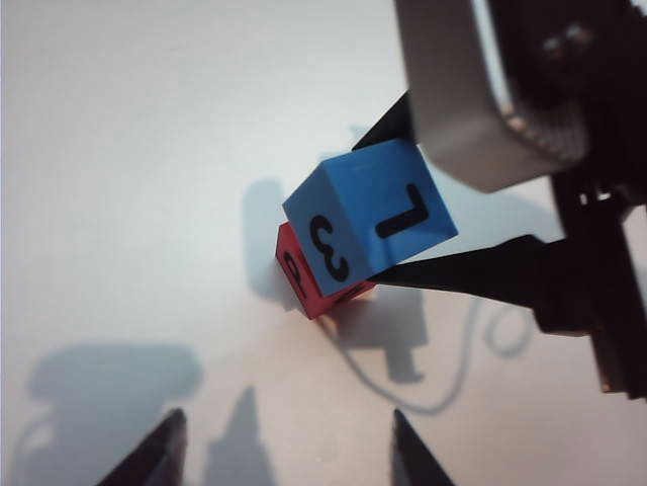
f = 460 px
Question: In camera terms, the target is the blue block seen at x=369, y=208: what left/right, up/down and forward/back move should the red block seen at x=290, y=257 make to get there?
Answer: 4.0 cm right, 2.3 cm up and 8.3 cm back

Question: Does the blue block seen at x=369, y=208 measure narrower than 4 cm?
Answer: nope

